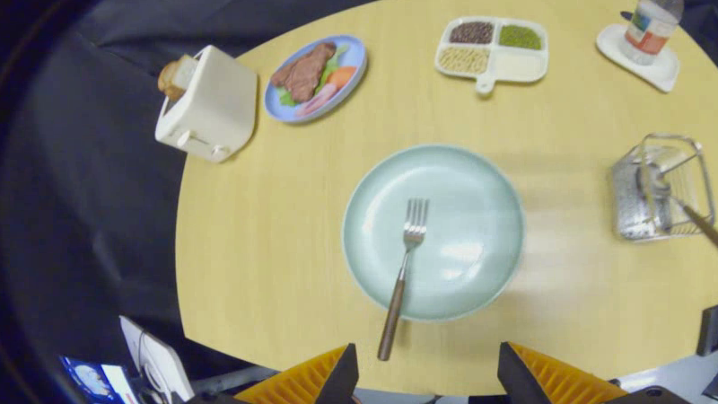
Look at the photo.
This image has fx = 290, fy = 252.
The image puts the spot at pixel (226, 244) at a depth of 48 cm.
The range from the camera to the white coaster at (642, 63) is 21 cm.
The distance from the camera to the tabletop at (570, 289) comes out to 23 cm.
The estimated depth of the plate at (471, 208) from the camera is 29 cm.
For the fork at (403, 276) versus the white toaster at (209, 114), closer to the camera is the fork.
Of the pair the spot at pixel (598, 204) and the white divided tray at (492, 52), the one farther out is the white divided tray at (492, 52).
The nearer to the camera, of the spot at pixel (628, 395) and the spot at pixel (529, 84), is the spot at pixel (628, 395).
